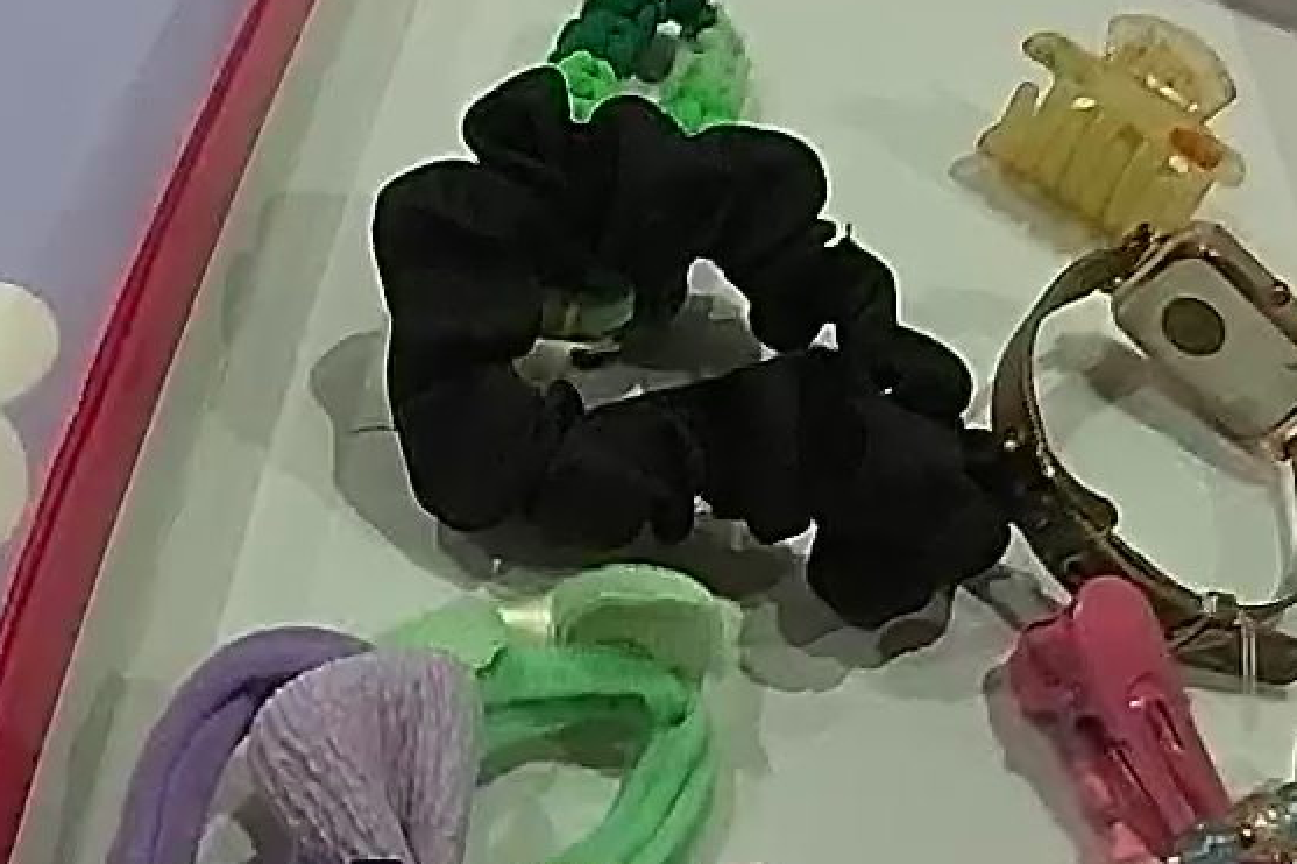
Suppose the image is a map with north at the bottom. Is the black scrunchie north of the green beaded clip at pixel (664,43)?
A. no B. yes
Answer: B
Which of the green beaded clip or the black scrunchie leaves more empty space between itself and the bottom of the image?
A. the black scrunchie B. the green beaded clip
Answer: B
